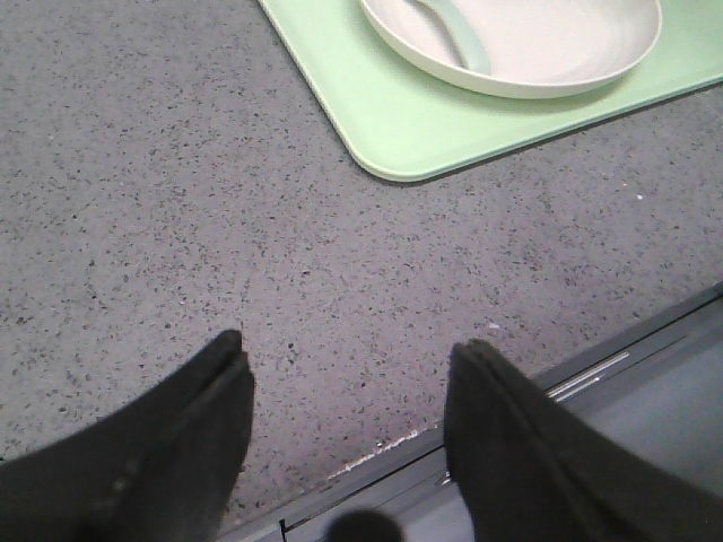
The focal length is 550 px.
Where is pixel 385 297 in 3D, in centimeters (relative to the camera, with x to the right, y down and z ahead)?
(1.2, 2.7, 28.8)

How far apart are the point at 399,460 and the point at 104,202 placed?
0.677 ft

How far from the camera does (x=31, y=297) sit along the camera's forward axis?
0.893 feet

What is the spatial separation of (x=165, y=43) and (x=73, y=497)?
372 millimetres

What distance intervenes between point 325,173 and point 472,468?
246mm

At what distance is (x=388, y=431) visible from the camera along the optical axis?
25.1 cm

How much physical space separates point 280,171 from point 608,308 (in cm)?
19.8

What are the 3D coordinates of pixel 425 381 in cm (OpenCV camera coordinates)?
(3.0, 6.5, 26.5)

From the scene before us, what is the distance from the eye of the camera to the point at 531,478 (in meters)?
0.08

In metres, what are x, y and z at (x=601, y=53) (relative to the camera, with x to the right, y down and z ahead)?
(0.174, -0.140, 0.406)

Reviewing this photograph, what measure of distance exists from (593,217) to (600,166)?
42mm

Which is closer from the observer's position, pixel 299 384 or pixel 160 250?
pixel 299 384

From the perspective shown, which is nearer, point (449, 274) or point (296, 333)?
point (296, 333)

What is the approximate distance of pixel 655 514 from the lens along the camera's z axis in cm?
6.3

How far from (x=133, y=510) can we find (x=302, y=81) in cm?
33.3

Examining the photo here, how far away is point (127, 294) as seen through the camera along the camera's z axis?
277mm

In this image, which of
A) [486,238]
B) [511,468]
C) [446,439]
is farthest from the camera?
[486,238]

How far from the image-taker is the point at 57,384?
0.25 meters

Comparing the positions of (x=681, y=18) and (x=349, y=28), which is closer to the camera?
(x=349, y=28)

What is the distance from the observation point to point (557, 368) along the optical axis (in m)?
0.27

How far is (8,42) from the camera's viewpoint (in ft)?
1.21

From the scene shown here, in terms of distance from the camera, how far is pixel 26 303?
0.887 ft

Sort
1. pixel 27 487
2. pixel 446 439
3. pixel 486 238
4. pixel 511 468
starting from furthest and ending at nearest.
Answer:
pixel 486 238
pixel 446 439
pixel 511 468
pixel 27 487
